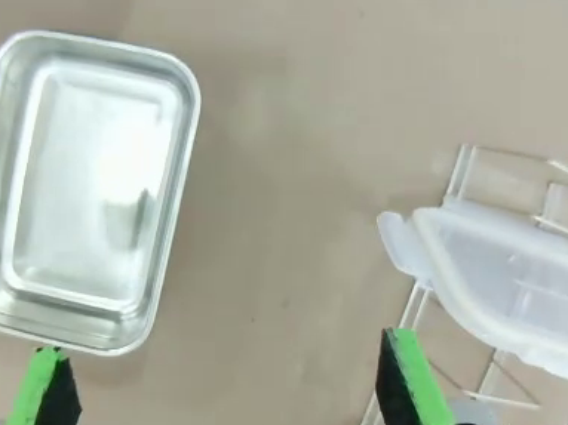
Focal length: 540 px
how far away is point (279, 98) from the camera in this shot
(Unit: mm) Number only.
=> 359
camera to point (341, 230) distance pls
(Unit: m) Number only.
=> 0.375
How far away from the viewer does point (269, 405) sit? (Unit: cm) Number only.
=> 37.8
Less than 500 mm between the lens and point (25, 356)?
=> Yes
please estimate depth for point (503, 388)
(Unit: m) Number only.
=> 0.414
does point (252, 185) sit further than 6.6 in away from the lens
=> Yes
